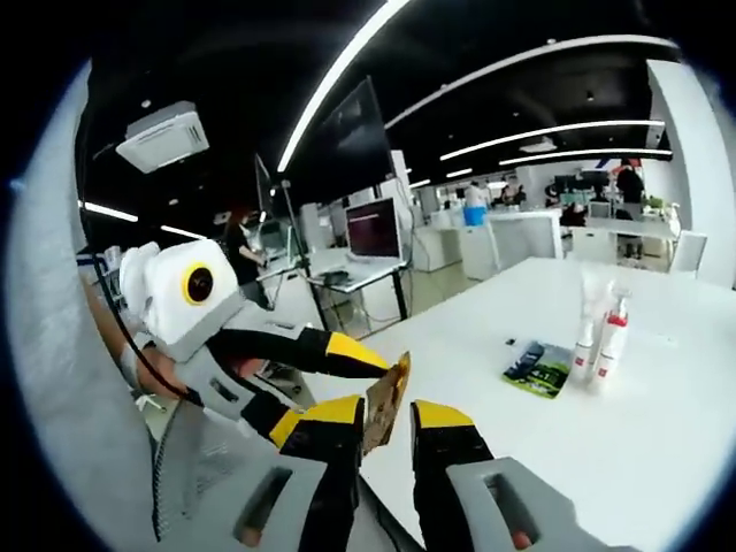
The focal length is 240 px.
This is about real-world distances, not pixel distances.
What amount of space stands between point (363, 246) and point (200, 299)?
0.892 m

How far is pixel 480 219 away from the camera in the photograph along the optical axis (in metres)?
2.819

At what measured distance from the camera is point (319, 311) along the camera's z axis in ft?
5.632

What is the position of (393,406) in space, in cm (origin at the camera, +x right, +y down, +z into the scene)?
(0.6, 6.4, 12.2)

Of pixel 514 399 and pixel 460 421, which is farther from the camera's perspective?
pixel 514 399

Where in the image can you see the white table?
[680,424]

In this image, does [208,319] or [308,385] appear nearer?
[208,319]

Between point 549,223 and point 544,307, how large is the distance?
0.689m

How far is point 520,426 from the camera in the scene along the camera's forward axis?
0.869ft

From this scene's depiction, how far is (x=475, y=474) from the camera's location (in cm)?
4.6

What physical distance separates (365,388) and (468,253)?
2866 mm

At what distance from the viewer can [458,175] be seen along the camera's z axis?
5162mm

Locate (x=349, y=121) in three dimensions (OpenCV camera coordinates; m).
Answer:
(-0.117, -0.568, 0.680)

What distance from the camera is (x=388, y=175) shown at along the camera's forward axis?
643mm

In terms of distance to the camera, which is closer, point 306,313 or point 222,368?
point 222,368

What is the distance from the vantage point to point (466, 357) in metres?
0.469

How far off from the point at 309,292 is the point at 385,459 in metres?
1.689

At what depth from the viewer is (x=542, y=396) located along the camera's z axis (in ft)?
0.979
